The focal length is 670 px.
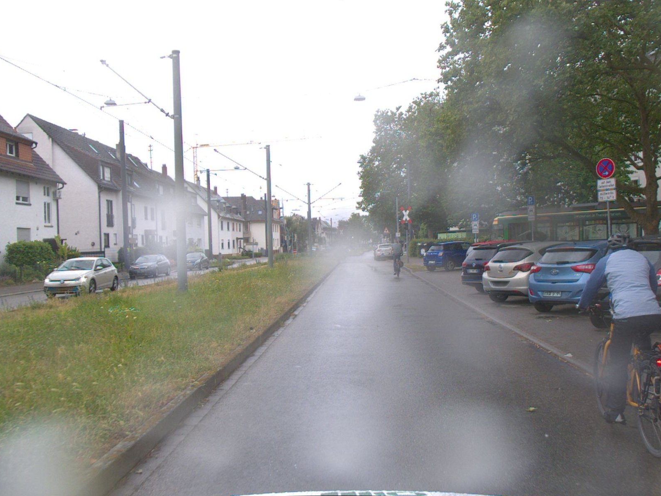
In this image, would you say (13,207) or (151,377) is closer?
(151,377)

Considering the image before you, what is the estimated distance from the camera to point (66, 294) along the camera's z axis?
21.1 meters

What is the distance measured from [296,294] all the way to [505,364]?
1061 cm

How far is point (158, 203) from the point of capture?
7151cm

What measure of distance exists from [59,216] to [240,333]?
4953 cm

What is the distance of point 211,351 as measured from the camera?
8.84 metres

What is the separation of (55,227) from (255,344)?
41.2 metres

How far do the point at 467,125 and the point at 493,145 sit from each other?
8324mm

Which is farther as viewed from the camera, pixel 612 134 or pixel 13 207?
pixel 13 207

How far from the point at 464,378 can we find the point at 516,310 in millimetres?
7902

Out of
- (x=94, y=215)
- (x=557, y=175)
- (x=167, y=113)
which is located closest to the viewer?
(x=167, y=113)

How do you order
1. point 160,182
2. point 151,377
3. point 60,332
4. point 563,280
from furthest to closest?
point 160,182 > point 563,280 > point 60,332 > point 151,377

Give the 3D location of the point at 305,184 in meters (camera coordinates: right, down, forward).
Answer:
(-2.39, -5.65, 62.44)

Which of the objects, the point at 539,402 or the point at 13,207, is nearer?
the point at 539,402

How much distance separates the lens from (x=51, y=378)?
5.93 m

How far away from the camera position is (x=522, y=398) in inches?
273

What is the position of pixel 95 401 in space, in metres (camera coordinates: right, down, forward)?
(-1.92, 1.20, 5.49)

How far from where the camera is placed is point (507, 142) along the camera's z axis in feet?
117

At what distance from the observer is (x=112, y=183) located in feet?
195

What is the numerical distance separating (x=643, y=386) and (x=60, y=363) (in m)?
6.11

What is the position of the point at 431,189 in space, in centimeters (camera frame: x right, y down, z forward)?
(1016, -561, 6697)

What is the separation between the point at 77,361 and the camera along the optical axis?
7.03 m

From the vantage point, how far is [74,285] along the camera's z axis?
25.2 metres
